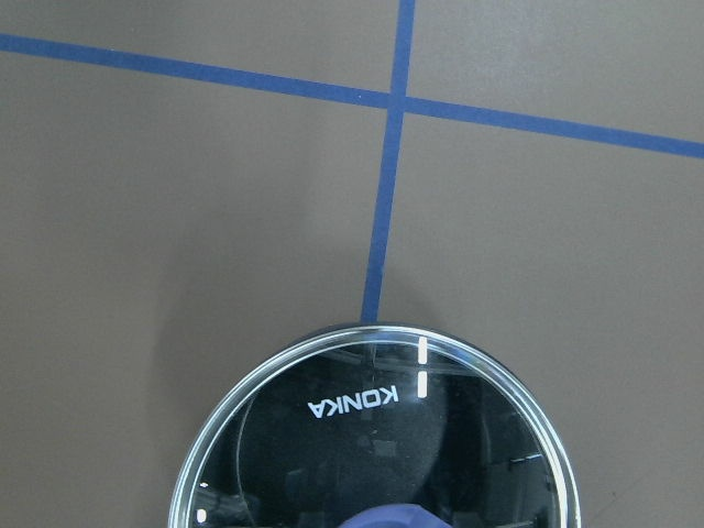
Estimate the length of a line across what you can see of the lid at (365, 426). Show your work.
Actual size ≈ 15.7 cm
Endpoints: (204, 426), (550, 426)
Apparent size = 550 - 204 = 346 px
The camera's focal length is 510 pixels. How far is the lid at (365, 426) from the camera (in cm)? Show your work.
Distance from the camera = focal length · actual size / apparent size = 510 · 15.7 / 346 = 23.1 cm
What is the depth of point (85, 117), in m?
0.301
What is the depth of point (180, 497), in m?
0.225
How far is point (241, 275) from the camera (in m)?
0.305
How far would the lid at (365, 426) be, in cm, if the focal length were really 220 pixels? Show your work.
Distance from the camera = focal length · actual size / apparent size = 220 · 15.7 / 346 = 10.0 cm
